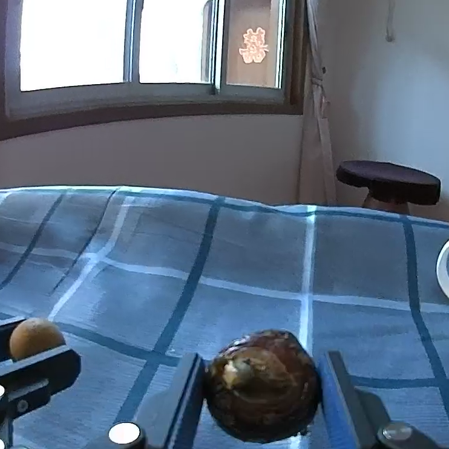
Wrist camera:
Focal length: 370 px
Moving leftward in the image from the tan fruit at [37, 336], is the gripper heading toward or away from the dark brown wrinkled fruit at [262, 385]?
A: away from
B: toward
A: away from
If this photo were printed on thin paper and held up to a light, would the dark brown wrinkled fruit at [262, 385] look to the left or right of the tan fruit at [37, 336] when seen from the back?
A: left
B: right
A: left
